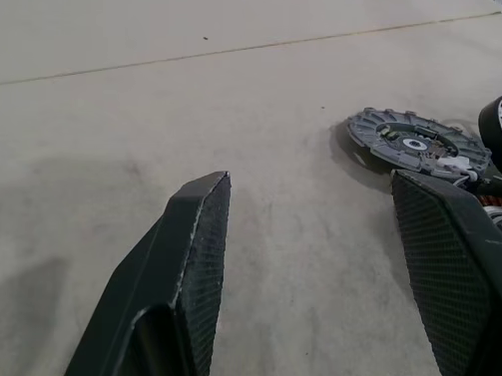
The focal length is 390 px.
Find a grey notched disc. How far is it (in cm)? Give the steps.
Location: (413, 143)
Endpoints: (348, 119), (486, 167)
Apparent size = sqrt((486 - 348)^2 + (167 - 119)^2) = 146 px
Physical size: about 8.4 cm
Distance from the camera = focal length * physical size / apparent size = 390 * 8.4 / 146 = 22.4 cm
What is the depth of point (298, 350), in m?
0.144
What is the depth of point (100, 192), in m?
0.174
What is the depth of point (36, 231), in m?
0.153
